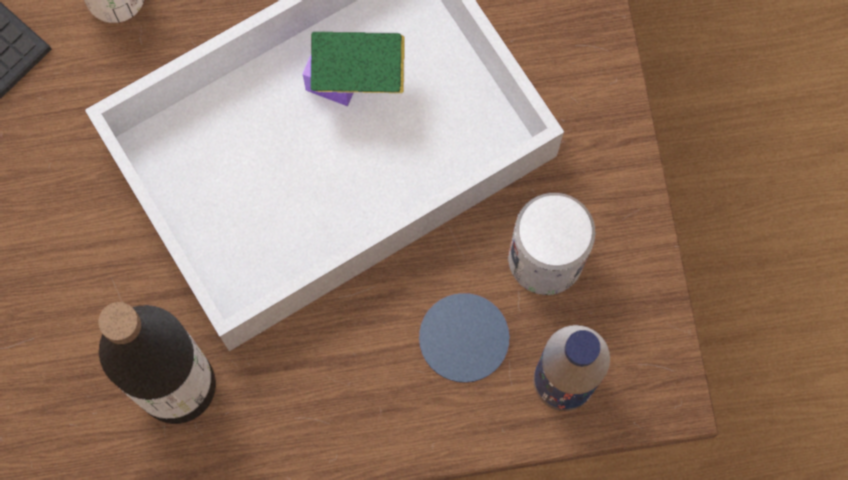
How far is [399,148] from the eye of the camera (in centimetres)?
152.3

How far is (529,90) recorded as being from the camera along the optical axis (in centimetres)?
146.3

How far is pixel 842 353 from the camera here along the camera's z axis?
227.9 cm

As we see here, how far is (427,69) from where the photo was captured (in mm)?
1545

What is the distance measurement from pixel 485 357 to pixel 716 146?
1014mm

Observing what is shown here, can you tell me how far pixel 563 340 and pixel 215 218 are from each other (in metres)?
0.39

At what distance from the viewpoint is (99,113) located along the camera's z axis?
4.770 feet

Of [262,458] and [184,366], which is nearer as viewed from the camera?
[184,366]

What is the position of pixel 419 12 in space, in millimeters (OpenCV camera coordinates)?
(-5, -235, 1561)

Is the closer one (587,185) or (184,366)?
(184,366)

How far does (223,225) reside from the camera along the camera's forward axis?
1.50 m

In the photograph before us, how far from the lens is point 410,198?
4.951 ft

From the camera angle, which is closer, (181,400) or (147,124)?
(181,400)

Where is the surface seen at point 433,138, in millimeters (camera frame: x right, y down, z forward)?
(10, -102, 1526)

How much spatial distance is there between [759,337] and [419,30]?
0.96 metres

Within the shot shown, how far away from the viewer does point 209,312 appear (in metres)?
1.40

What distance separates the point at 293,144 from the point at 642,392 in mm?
425

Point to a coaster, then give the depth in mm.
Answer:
(464, 337), 1472 mm
